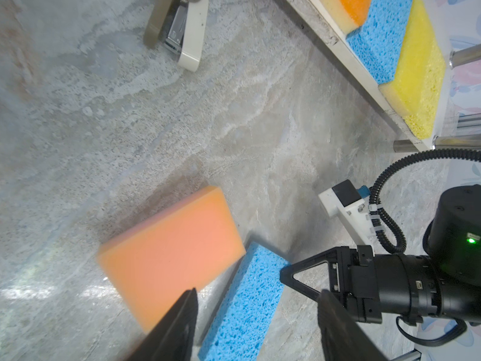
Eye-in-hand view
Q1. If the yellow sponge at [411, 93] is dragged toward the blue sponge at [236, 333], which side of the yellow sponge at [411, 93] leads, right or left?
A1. Left.

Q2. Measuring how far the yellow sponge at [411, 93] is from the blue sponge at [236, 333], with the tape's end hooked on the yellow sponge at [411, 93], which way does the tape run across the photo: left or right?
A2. Left.

